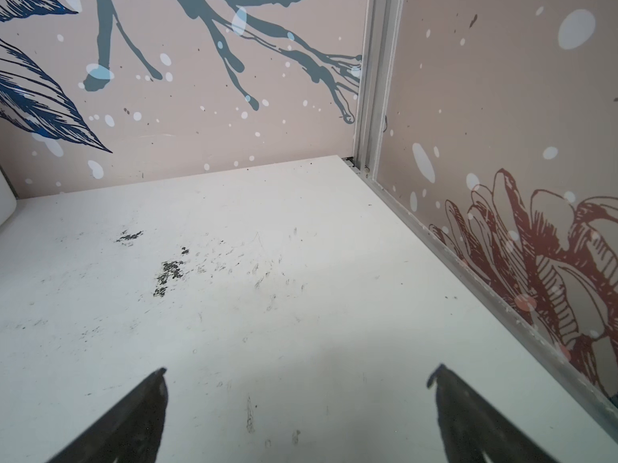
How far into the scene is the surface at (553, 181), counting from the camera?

About 9.3 inches

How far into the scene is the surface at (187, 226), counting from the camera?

About 13.3 inches

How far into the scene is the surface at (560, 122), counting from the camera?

About 8.7 inches

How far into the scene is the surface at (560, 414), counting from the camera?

About 7.2 inches

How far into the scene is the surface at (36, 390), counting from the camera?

About 7.5 inches

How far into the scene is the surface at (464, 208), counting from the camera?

About 13.1 inches

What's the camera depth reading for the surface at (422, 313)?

About 9.6 inches

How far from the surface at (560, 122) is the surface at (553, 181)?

About 1.8 inches

